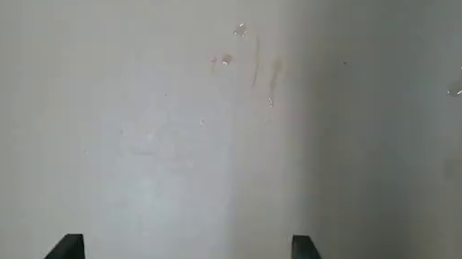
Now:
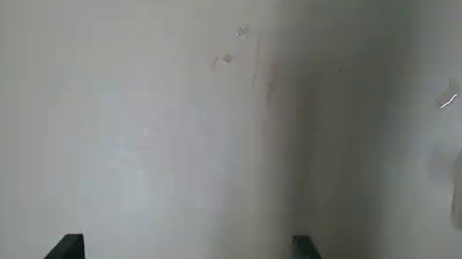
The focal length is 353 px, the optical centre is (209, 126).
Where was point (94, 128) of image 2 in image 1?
[98, 137]
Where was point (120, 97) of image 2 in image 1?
[122, 104]
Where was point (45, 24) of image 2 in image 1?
[44, 37]
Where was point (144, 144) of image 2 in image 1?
[148, 151]
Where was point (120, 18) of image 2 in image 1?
[116, 26]
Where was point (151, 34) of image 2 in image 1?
[149, 40]
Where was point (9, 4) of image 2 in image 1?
[9, 19]
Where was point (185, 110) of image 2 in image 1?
[187, 115]
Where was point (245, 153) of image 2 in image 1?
[251, 155]
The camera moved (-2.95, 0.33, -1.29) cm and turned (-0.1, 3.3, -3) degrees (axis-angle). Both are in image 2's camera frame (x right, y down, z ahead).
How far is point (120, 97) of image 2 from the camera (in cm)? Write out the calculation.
Same point in image 1: (122, 104)
Lens distortion: small
With the camera's turn undone = (122, 104) rotated by (0.1, -3.3, 3) degrees = (101, 98)
Disparity in x = 101 - 120 = -19 px
Pixels from centre = 101 - 209 = -108 px
Depth = (focal length * move right - pixels from centre * move ahead) / disparity = (353 * (-2.95) - (-108) * (-1.29)) / (-19) = (-1041.35 - 139.32) / (-19) = -1180.67 / (-19) = 62.1 cm
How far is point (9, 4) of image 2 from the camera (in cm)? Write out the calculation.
Same point in image 1: (9, 19)
Lens distortion: small
With the camera's turn undone = (9, 19) rotated by (0.1, -3.3, 3) degrees = (-13, 3)
Disparity in x = -13 - 9 = -22 px
Pixels from centre = -13 - 209 = -222 px
Depth = (focal length * move right - pixels from centre * move ahead) / disparity = (353 * (-2.95) - (-222) * (-1.29)) / (-22) = (-1041.35 - 286.38) / (-22) = -1327.73 / (-22) = 60.4 cm
